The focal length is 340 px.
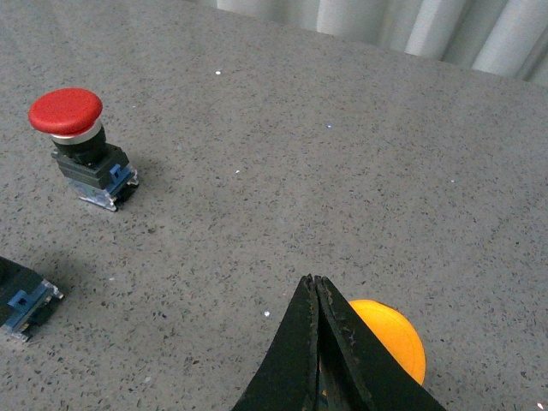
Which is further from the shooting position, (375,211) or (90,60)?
(90,60)

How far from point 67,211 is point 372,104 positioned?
283 mm

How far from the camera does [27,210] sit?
0.239 metres

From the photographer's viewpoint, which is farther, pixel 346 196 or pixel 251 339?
pixel 346 196

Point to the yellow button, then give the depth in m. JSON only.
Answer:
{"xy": [394, 338], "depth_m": 0.122}

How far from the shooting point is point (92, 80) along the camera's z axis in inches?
13.34

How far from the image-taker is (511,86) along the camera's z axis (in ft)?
1.223

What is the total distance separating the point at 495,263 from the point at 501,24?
11.53 inches

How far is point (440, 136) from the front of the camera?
1.023 feet

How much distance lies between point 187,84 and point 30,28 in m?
0.222

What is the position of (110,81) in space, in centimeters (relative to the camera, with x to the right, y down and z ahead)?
(-16.4, -12.8, 33.9)

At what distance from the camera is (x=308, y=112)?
1.059ft

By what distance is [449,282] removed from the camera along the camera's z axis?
0.221 metres

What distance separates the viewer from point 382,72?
37.4 centimetres

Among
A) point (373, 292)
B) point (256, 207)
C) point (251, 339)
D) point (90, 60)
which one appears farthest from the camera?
point (90, 60)

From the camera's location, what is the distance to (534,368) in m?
0.191

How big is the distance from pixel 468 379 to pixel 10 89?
1.437 feet

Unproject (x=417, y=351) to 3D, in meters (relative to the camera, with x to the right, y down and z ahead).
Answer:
(0.051, 0.050, 0.120)
